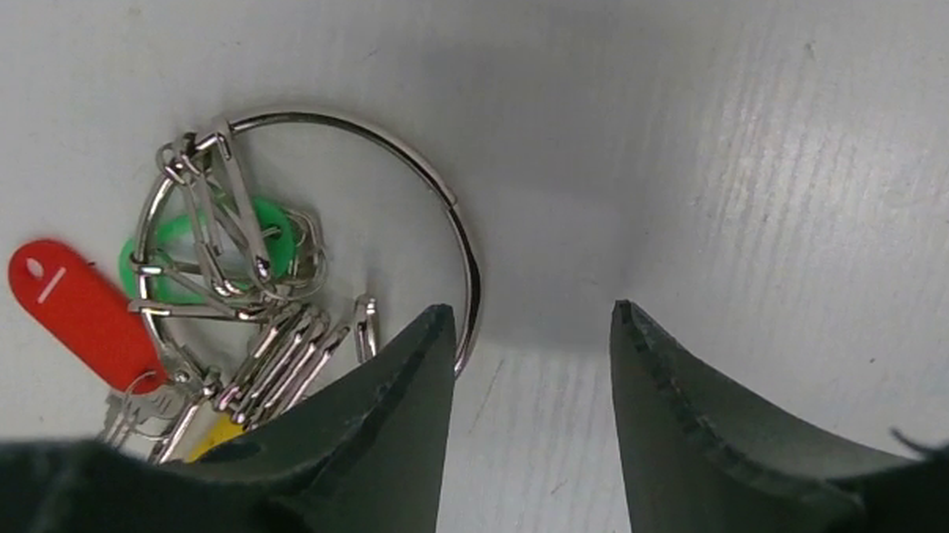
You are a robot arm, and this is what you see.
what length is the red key About 4.9 centimeters.
